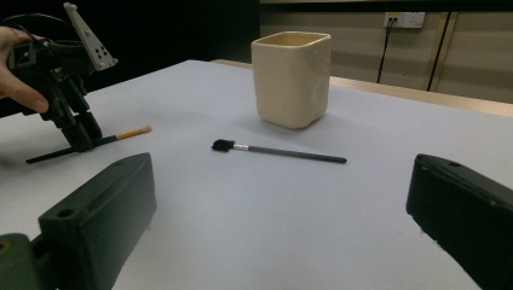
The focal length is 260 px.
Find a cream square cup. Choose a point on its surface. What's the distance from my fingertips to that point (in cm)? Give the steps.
Where the fingertips would meet: at (276, 164), depth ≈ 11.2 cm
Cream square cup: at (290, 79), depth ≈ 30.9 cm
Ahead = object depth − fingertip depth = 30.9 − 11.2 = 19.7 cm
Right of the fingertips ≈ 3.3 cm
Down from the fingertips ≈ -8.6 cm
Distance = √(ahead² + right² + down²) = √(19.7² + 3.3² + (-8.6)²) = 21.7 cm
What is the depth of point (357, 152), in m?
0.300
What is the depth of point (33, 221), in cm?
25.0
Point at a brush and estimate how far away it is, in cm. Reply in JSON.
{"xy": [130, 134], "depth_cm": 37.6}
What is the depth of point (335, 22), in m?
1.451
